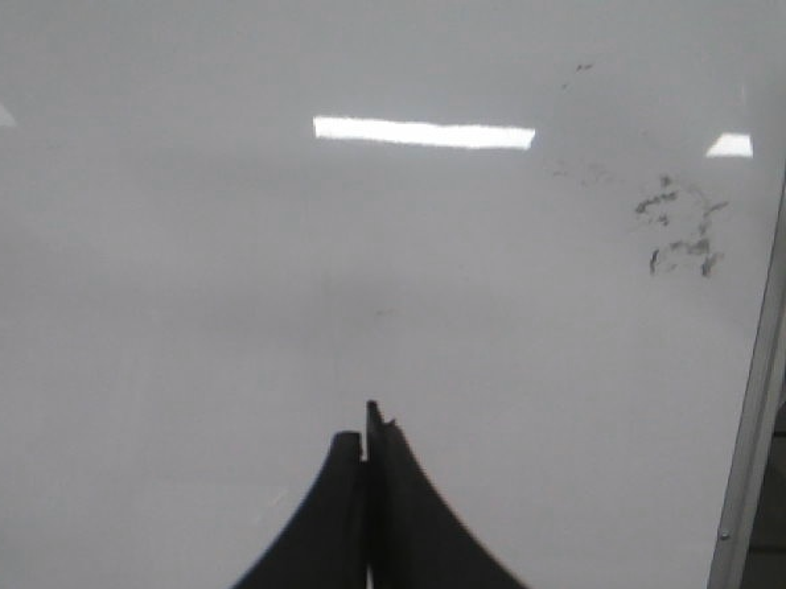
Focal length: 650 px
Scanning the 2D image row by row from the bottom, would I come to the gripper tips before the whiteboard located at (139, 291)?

Yep.

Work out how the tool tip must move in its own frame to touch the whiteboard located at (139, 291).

Move 13.5 centimetres to the left, 5.8 centimetres down and 26.4 centimetres forward.

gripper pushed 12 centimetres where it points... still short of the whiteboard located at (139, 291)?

yep

